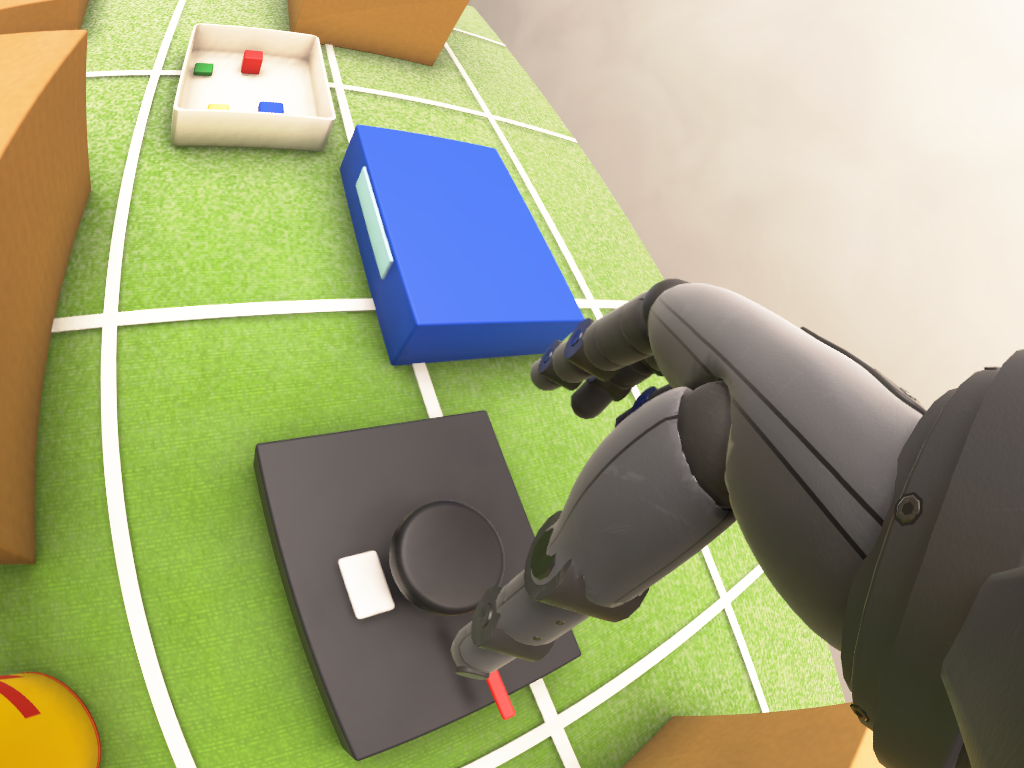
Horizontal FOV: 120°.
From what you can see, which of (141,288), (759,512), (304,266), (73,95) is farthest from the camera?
(304,266)

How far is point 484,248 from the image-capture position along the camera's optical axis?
0.343 m

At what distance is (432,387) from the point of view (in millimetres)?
322

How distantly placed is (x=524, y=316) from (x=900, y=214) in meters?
0.906

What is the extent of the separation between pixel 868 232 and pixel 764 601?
0.809 metres

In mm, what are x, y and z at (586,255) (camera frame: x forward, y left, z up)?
(505, -79, 137)

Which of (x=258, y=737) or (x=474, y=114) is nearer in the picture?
(x=258, y=737)

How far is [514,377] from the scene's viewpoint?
367mm

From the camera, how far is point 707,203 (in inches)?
42.67

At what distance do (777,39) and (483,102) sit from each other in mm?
840

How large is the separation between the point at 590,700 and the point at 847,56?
4.015ft

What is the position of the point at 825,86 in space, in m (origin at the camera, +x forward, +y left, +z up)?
(0.780, -0.687, 0.652)

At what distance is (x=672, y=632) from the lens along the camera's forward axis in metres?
0.325

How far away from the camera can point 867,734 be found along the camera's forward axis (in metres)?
0.152

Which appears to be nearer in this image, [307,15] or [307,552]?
[307,552]

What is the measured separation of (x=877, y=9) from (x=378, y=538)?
1292 mm

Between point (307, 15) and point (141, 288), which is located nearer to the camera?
point (141, 288)

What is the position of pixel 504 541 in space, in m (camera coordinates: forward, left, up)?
(0.262, 0.004, -0.087)

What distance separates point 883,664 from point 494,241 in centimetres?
34.8

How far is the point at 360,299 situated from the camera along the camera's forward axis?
1.066ft

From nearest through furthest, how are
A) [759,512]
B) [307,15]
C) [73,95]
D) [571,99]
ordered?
[759,512] < [73,95] < [307,15] < [571,99]

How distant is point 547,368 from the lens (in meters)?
0.193

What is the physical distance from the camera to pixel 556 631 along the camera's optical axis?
0.112 m
